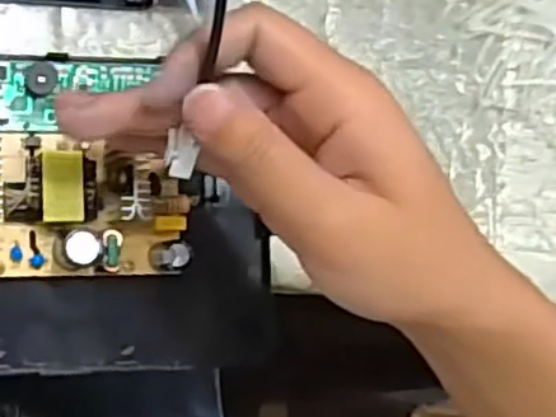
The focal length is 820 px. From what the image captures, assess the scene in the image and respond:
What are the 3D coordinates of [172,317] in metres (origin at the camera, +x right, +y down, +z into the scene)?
(-0.047, 0.048, 0.366)

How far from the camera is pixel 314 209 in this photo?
0.261 metres

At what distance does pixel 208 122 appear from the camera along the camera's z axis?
258 millimetres

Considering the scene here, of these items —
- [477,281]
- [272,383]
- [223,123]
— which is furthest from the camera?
[272,383]

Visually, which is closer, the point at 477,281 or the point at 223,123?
the point at 223,123

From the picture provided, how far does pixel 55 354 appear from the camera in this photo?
33.8cm

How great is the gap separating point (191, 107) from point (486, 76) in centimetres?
23.2

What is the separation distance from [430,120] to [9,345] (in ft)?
0.763

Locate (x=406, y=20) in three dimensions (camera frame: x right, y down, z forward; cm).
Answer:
(5.8, -9.1, 43.4)

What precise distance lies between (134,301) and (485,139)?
19.8cm

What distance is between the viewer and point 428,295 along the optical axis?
0.277 meters

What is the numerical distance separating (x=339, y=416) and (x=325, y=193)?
598mm

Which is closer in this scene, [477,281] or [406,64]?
[477,281]

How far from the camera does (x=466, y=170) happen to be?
17.36 inches

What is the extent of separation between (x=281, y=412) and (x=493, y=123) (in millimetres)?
597

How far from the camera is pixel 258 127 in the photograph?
263 millimetres

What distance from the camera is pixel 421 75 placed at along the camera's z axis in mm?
437

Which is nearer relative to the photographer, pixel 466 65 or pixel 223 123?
pixel 223 123

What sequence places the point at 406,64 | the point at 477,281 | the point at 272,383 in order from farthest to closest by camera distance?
the point at 272,383 → the point at 406,64 → the point at 477,281

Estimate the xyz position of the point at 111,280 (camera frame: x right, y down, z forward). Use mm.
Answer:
(-70, 31, 345)

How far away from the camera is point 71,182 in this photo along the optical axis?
32.0cm

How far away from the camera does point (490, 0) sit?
45.3 centimetres
